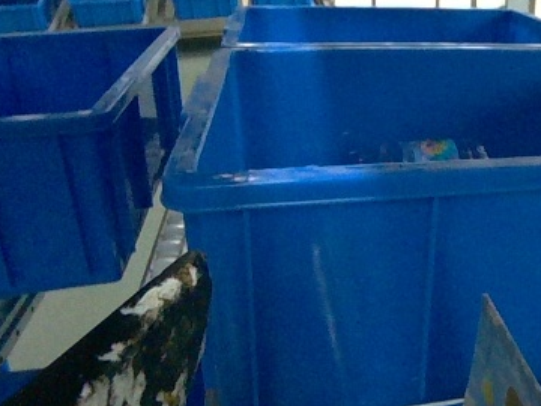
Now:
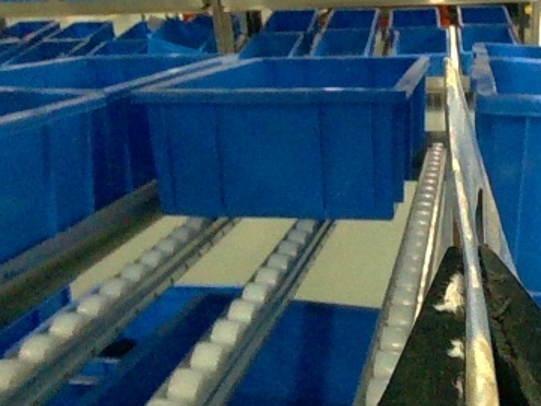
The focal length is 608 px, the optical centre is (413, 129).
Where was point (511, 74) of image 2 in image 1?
[266, 74]
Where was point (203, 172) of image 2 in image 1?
out of view
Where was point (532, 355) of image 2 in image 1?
on the gripper
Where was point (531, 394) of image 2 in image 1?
on the gripper
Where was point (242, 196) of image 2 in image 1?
out of view
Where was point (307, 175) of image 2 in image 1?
out of view
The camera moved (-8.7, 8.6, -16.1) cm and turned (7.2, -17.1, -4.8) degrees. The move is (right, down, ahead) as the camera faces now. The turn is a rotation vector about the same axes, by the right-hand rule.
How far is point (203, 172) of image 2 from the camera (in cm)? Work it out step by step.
In image 1: out of view, so can't triangulate
Depth ≈ 76.3 cm
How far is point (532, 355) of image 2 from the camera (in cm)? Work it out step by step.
In image 1: it moves with the camera, so can't triangulate
Depth ≈ 7.1 cm
